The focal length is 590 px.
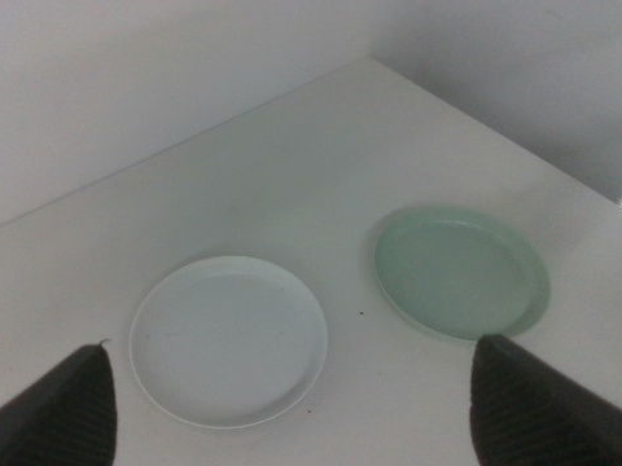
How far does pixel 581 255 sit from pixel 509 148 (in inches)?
7.50

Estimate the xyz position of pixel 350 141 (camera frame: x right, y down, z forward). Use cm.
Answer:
(5.3, -12.4, 79.7)

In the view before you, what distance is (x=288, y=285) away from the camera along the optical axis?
620mm

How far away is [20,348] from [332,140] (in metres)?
0.46

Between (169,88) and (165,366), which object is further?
(169,88)

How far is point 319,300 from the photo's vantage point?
2.023 feet

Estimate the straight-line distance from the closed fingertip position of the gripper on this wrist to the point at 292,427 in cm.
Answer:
42.9

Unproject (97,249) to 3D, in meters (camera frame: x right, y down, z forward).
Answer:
(-0.238, 0.018, 0.646)

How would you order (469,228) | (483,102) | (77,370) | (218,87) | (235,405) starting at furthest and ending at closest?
(483,102)
(218,87)
(469,228)
(235,405)
(77,370)

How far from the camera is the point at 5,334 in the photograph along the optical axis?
0.56m

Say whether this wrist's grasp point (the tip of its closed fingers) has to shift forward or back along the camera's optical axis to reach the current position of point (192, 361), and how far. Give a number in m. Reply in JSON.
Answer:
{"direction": "forward", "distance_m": 0.439}

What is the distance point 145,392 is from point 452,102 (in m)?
0.78

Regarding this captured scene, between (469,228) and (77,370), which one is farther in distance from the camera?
(469,228)

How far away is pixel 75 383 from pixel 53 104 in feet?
1.93

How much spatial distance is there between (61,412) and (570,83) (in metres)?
0.92

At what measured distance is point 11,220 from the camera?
66.4cm

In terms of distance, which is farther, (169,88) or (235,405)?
(169,88)

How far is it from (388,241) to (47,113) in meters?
0.40

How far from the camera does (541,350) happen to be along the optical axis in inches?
23.35

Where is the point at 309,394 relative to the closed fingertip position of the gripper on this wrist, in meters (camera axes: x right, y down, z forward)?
(0.001, 0.121, 0.426)

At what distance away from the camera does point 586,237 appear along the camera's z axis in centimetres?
70.0

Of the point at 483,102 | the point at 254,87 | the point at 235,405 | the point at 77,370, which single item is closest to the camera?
the point at 77,370

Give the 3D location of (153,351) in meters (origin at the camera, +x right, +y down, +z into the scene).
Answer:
(-0.153, 0.115, 0.562)

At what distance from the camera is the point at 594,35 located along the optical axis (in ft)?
2.69

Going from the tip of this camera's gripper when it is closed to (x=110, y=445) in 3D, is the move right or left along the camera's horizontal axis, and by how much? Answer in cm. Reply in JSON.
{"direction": "left", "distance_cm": 3.6}

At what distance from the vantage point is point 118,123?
689 mm

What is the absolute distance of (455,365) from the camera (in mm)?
574
